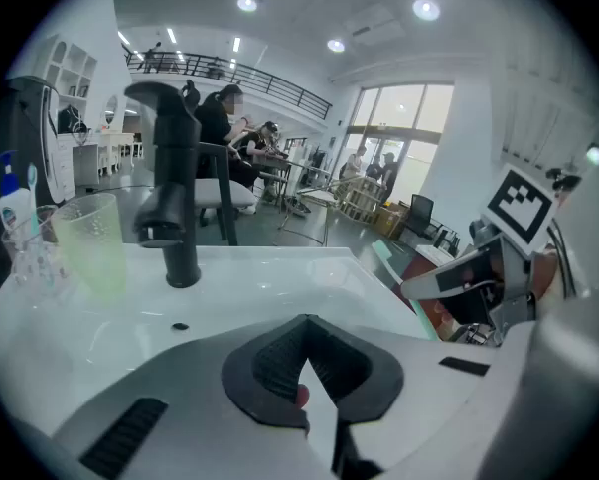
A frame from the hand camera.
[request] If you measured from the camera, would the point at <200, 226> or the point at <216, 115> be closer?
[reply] The point at <216, 115>
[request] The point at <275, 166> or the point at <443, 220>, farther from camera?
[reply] The point at <443, 220>
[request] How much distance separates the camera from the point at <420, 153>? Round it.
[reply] ~2.7m
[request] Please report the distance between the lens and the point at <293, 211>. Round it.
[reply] ~2.1m
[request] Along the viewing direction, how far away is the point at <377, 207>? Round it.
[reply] ~2.9m
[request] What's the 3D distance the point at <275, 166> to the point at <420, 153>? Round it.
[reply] ~3.6m
